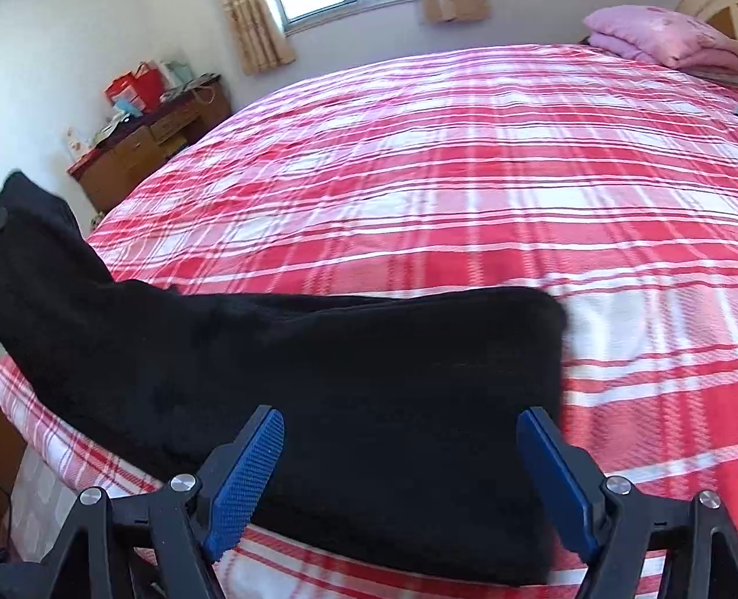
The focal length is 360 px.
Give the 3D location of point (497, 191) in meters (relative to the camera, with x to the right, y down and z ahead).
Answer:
(0.118, -0.102, 0.306)

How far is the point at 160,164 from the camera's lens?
5.865 ft

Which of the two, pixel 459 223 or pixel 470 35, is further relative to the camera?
pixel 470 35

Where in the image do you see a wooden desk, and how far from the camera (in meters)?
(151, 145), 1.700 meters

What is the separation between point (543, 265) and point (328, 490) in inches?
7.24

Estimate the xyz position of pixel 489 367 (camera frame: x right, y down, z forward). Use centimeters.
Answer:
(5.4, 3.1, 15.2)

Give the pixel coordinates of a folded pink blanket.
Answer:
[667,37]

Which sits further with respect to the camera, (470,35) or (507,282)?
(470,35)

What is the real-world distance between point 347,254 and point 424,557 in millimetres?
231

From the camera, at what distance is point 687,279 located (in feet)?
0.49

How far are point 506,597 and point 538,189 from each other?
31.2 cm

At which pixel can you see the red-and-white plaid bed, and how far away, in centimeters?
(510,192), 29.9 centimeters

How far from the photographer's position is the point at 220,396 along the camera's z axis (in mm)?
207

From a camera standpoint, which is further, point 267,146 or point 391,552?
point 267,146

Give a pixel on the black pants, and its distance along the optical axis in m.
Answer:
[337, 395], 0.179 m

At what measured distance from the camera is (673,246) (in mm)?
181

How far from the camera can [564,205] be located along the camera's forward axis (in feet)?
0.86

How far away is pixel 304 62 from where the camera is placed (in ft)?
6.65

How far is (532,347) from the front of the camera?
14.9 cm

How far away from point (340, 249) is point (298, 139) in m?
0.41

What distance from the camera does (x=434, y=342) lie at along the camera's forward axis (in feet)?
0.56
